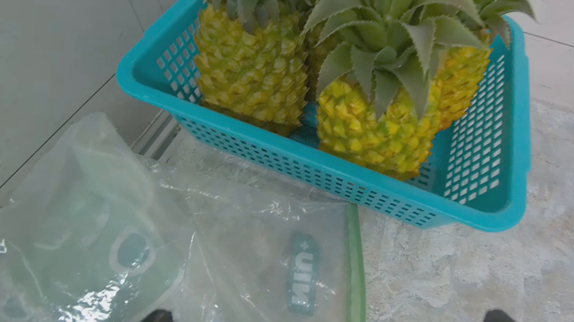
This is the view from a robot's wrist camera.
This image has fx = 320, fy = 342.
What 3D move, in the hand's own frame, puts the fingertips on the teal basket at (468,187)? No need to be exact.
13 cm to the right, 8 cm down, 18 cm forward.

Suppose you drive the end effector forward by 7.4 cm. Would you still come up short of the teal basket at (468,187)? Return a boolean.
True

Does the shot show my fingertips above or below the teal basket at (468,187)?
Below.

